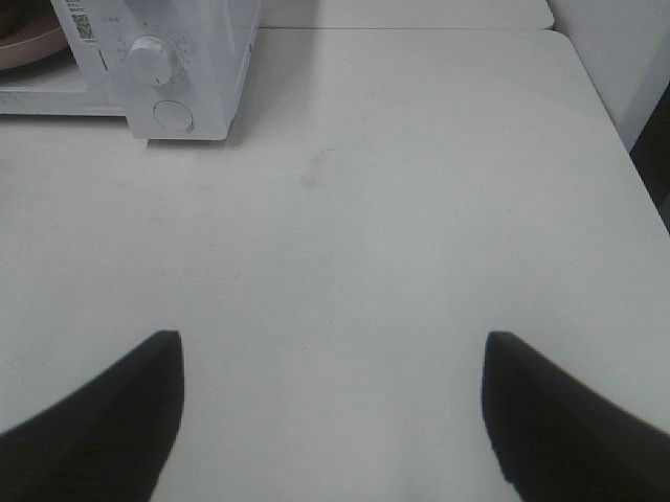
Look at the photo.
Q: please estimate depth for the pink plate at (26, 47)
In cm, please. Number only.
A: 53.5
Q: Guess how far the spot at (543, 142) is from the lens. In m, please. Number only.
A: 0.534
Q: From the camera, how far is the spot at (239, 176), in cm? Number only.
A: 50.5
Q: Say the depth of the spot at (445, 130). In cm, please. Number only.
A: 54.9
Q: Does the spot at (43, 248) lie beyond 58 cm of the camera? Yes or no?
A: no
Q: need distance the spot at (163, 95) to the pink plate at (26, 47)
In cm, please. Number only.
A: 17.9
